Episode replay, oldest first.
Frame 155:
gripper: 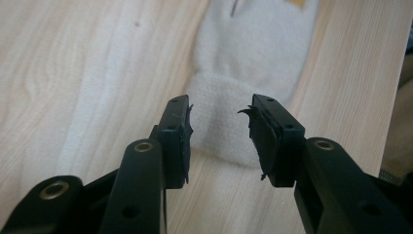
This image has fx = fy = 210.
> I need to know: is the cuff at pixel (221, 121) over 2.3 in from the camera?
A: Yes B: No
A
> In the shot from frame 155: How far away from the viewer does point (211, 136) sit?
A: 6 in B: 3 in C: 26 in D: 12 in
A
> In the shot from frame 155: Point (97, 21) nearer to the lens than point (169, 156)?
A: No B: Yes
A
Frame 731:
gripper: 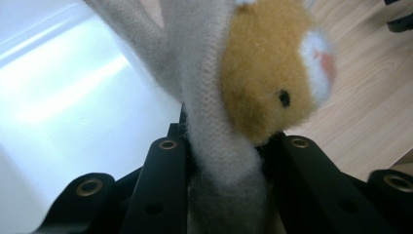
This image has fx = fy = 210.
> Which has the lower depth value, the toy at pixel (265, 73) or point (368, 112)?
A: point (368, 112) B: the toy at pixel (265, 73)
B
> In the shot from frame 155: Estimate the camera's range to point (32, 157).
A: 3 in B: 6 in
B
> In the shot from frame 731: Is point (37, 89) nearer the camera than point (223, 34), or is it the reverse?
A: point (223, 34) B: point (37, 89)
A
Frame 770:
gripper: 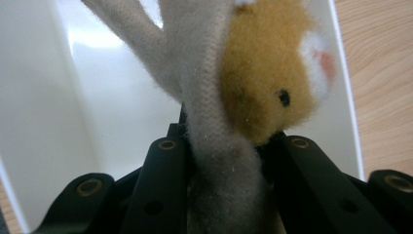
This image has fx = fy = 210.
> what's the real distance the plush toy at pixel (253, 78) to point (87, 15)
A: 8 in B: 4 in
A
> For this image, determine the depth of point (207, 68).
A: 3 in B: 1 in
A
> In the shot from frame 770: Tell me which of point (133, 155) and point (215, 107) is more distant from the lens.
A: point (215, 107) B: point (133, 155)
B
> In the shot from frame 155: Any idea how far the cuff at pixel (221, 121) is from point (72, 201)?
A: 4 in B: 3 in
A
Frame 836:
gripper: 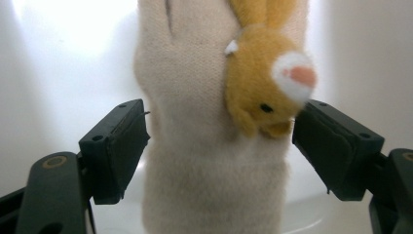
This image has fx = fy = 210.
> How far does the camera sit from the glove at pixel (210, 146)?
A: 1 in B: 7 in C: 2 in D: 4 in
D
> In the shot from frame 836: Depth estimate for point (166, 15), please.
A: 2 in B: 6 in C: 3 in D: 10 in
C
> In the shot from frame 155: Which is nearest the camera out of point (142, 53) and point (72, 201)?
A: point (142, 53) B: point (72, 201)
B
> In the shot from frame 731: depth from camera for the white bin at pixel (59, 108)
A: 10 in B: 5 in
A
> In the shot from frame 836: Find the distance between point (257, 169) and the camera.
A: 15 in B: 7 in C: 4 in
C
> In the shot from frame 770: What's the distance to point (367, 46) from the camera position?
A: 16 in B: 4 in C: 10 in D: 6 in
C
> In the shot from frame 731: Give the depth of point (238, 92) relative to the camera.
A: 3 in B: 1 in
A
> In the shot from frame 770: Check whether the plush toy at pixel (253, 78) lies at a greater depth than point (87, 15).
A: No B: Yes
A
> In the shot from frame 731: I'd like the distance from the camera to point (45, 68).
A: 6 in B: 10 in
B
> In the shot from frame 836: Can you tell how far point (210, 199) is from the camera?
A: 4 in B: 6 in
A
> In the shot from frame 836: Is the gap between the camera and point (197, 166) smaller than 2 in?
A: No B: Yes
A
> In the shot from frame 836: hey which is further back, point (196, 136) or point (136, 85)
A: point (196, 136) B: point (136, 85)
B
